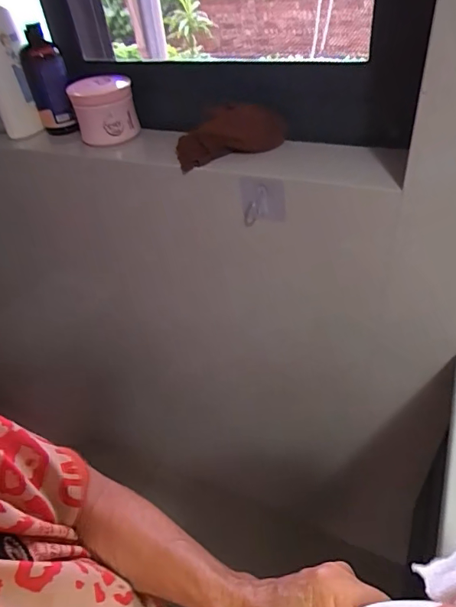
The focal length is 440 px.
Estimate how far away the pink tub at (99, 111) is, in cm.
72.6
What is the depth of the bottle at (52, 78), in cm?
74.8
